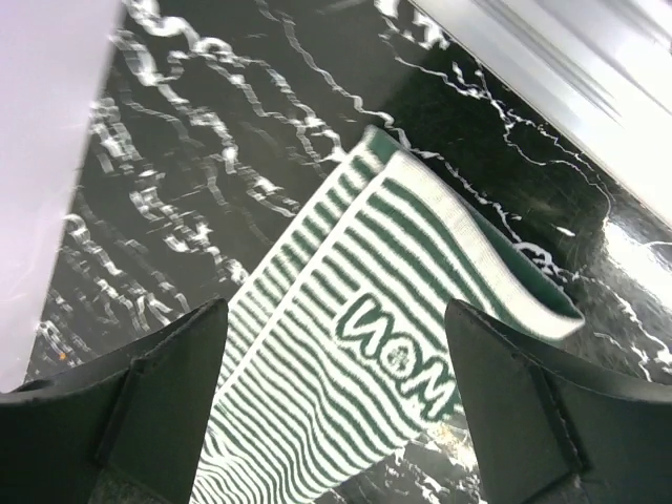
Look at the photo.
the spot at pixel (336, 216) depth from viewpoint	30.4cm.
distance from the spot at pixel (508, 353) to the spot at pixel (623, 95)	18.5cm.
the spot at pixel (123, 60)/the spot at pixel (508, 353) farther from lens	The spot at pixel (123, 60).
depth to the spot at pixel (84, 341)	53.7cm.
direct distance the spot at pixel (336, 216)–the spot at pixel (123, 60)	22.9cm.
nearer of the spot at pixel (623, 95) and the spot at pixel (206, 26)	The spot at pixel (623, 95).
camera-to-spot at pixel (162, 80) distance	33.3cm.
